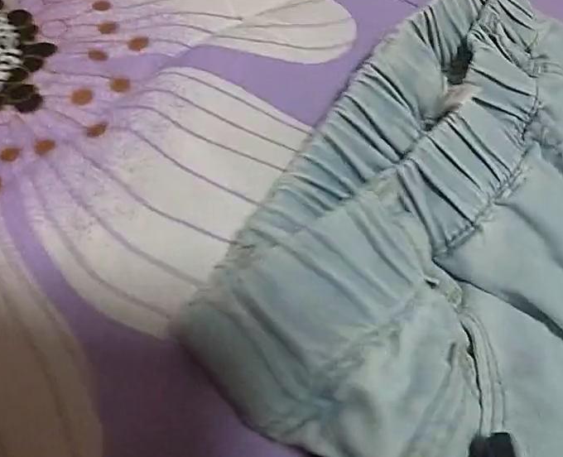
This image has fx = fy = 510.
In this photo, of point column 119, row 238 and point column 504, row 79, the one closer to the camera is point column 119, row 238.
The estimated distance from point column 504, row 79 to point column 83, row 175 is 144 millimeters.
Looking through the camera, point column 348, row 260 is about 114 millimeters away.
